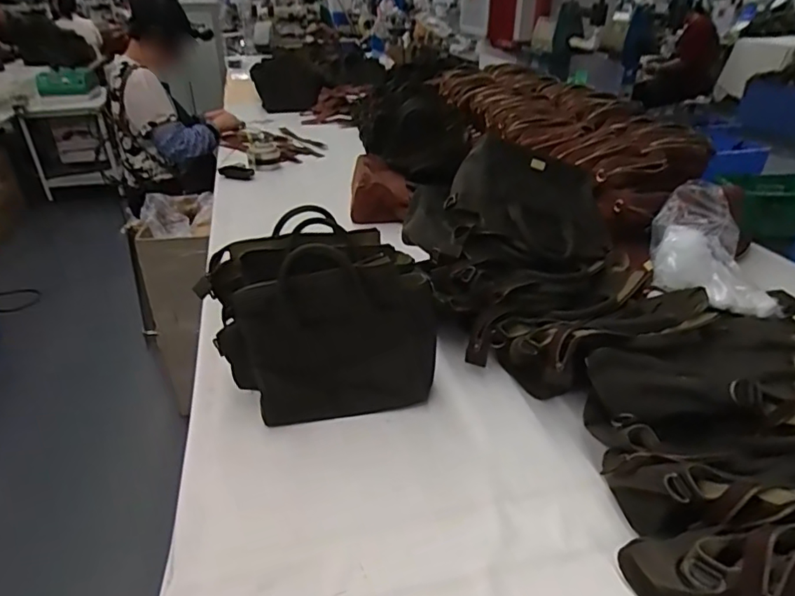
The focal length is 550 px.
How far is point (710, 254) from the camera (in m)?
0.978
